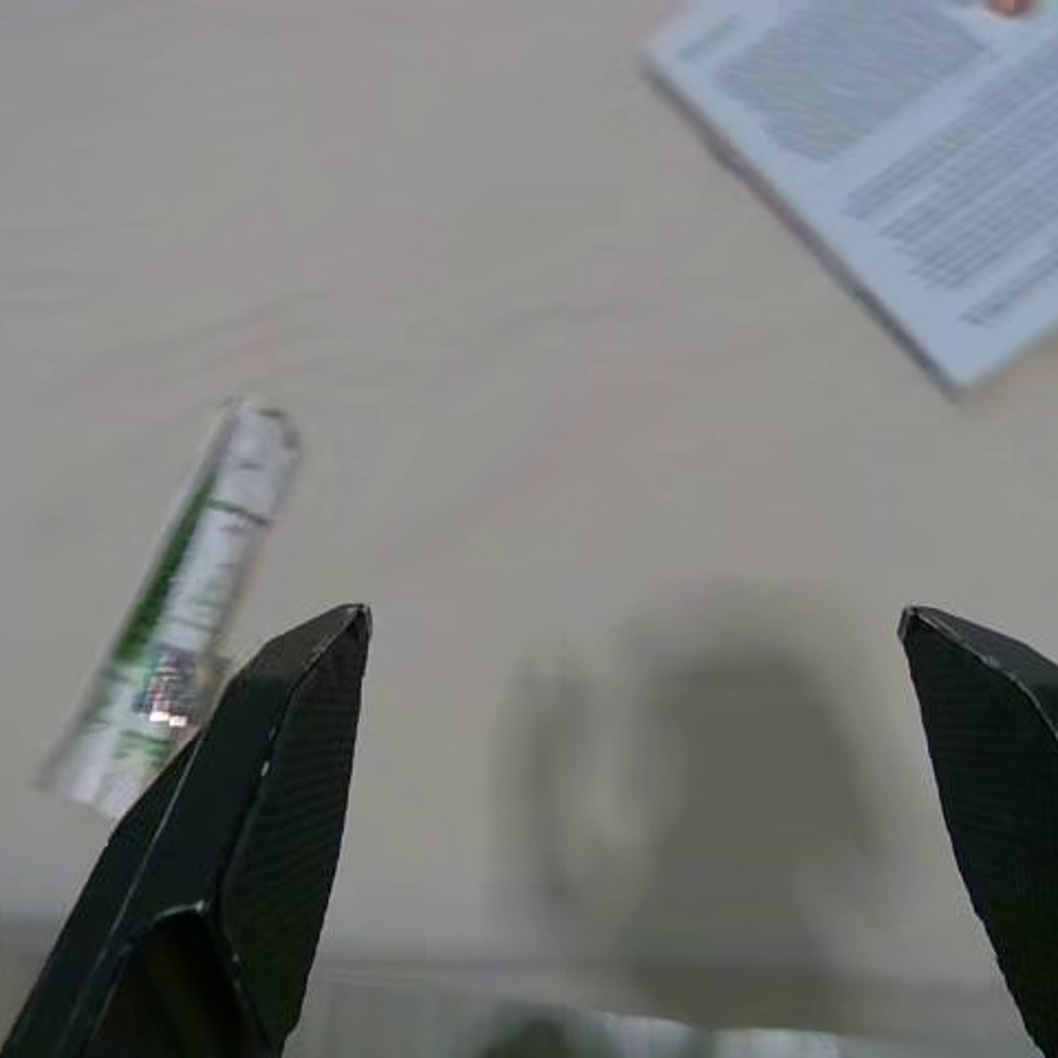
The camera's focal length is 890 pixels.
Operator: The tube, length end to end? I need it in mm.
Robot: 143 mm.
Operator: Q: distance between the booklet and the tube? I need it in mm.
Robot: 310 mm.
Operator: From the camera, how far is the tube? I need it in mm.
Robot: 300 mm.
